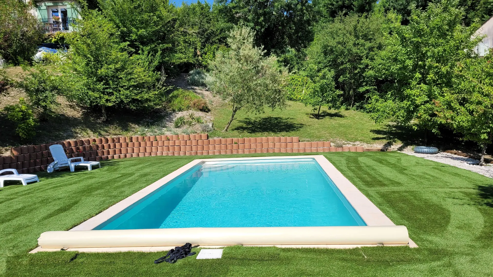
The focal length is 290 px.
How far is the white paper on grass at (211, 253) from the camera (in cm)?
415.6
